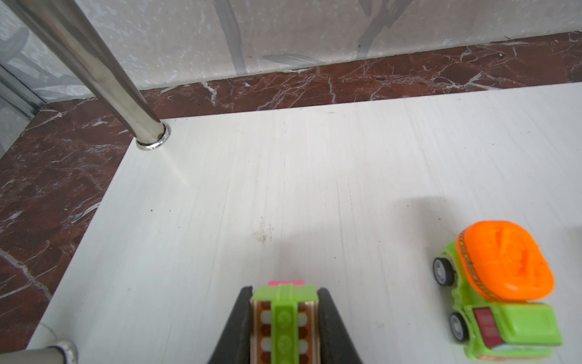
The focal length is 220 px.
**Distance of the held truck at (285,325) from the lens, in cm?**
7.5 cm

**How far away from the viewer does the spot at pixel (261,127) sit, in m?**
0.192 m

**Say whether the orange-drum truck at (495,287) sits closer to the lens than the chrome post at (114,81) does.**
Yes

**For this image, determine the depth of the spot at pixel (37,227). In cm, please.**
25.0 cm

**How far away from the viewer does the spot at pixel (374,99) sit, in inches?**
11.2 in

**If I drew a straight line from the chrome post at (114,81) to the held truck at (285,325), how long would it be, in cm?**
19.5 cm

